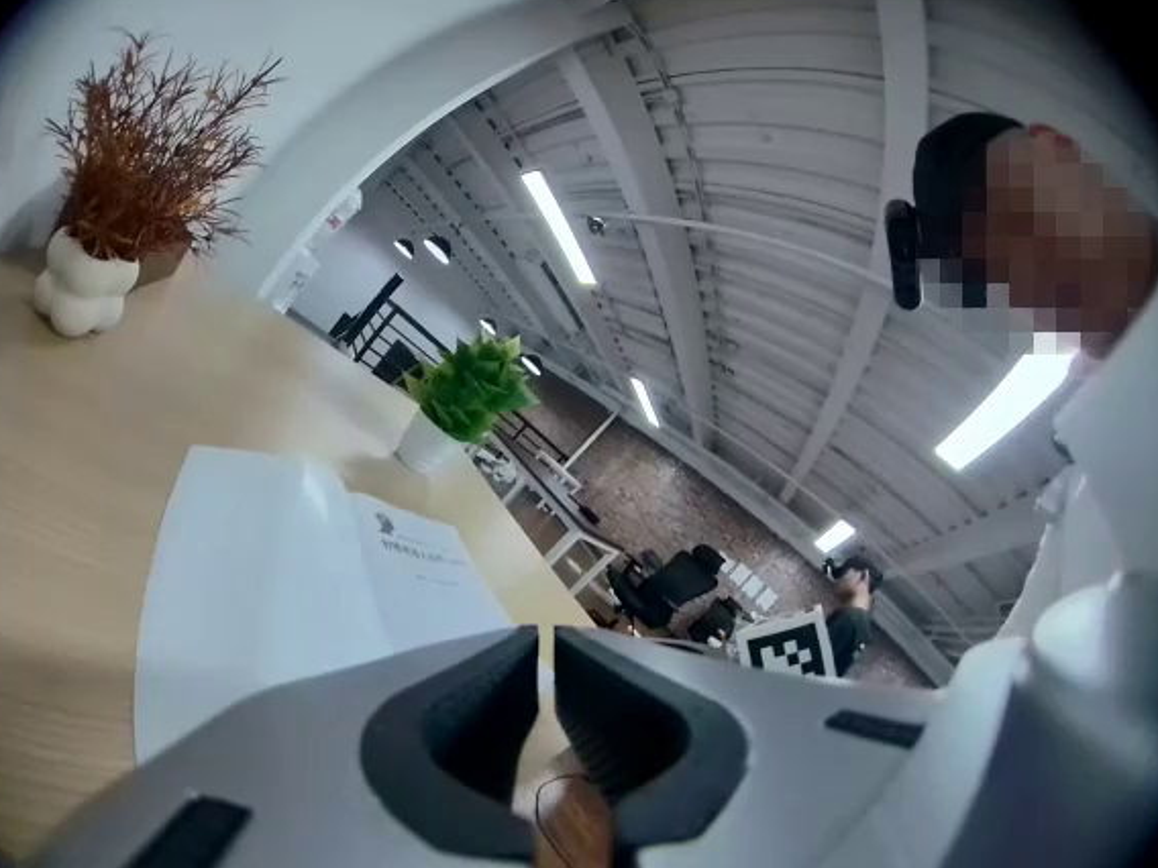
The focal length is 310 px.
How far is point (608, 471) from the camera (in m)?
4.549
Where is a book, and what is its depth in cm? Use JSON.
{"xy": [284, 569], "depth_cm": 17.3}
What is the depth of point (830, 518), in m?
3.067
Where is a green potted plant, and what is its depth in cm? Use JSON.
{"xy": [474, 388], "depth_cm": 49.7}
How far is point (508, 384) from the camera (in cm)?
52.1
